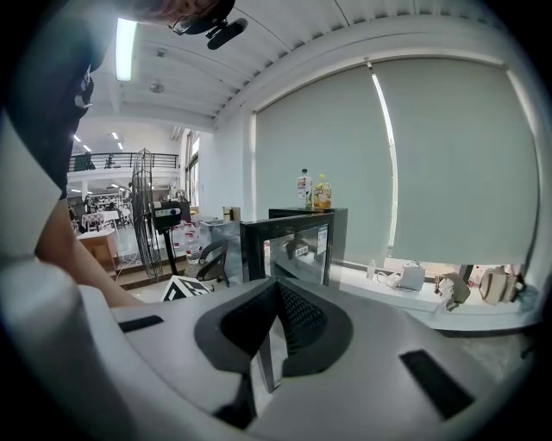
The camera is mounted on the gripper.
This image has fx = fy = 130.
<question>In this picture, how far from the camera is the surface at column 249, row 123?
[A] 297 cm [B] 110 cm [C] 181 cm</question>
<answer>C</answer>
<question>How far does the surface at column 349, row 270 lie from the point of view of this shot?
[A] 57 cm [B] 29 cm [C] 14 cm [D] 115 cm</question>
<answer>D</answer>
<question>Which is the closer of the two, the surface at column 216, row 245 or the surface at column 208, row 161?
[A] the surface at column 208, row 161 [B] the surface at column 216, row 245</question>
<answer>B</answer>
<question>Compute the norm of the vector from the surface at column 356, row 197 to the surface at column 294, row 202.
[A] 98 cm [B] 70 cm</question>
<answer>B</answer>
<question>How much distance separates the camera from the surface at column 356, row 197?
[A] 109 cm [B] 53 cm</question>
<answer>A</answer>
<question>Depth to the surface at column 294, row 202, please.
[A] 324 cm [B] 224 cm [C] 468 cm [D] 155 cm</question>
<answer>D</answer>
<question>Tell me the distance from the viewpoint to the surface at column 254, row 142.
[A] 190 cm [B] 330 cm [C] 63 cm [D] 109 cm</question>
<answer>A</answer>
